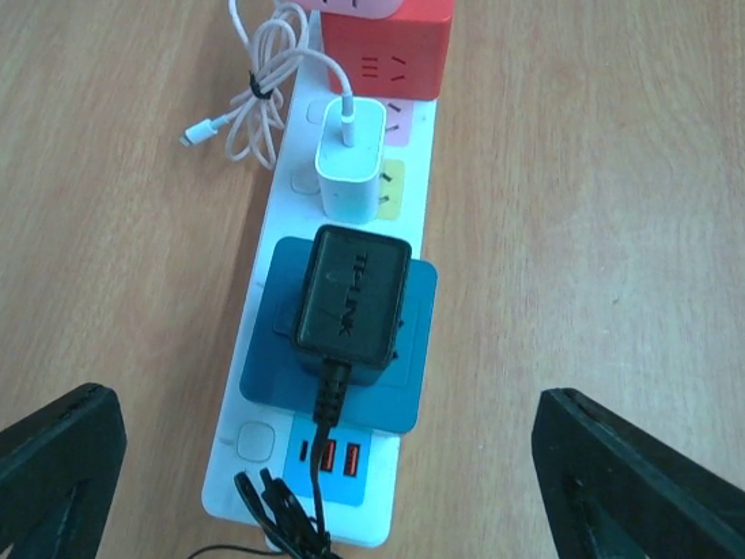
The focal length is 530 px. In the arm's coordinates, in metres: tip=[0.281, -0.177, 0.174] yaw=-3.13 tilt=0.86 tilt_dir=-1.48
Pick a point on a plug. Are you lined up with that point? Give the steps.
Plug: pixel (352, 140)
Where the gripper would land, going straight down: (352, 435)
Error right in the image ≈ 0.000 m
Error up in the image ≈ 0.116 m
Image right, in the arm's axes = (cos(yaw), sin(yaw)) = (cos(-3.13), sin(-3.13)) = (-1.000, -0.012)
Image up, in the arm's axes = (-sin(yaw), cos(yaw)) = (0.012, -1.000)
Move = error right * image right + error up * image up = 0.000 * (-1.000, -0.012) + 0.116 * (0.012, -1.000) = (0.001, -0.116) m
New position = tip + move = (0.281, -0.177) + (0.001, -0.116) = (0.282, -0.293) m
Length of the move = sqrt(0.001^2 + (-0.116)^2) = 0.116 m
Lined up (within 0.02 m)? 0.116 >= 0.02, so no
